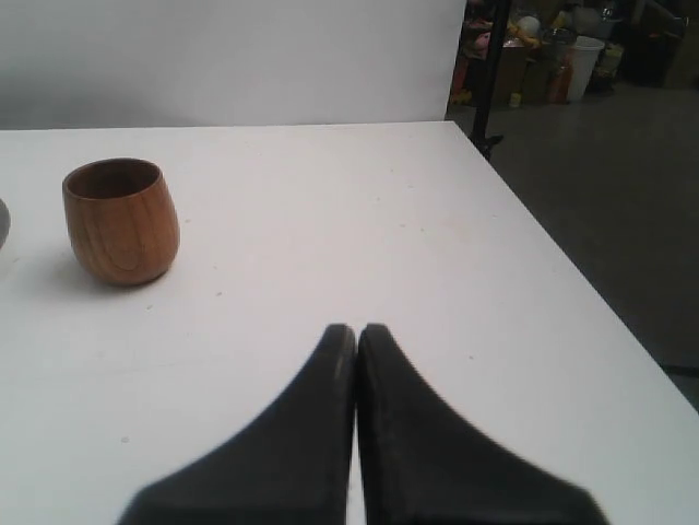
In camera coordinates, the spot at pixel (153,255) has a depth of 403 mm.
A straight line from the spot at pixel (208,229) to the spot at pixel (554,143) would be 2542 mm long.
Along the camera's viewing axis, the spot at pixel (208,229) is 488 mm out.
Behind the spot at pixel (384,372), at a greater camera distance, sits the spot at pixel (102,260), by 293 mm.
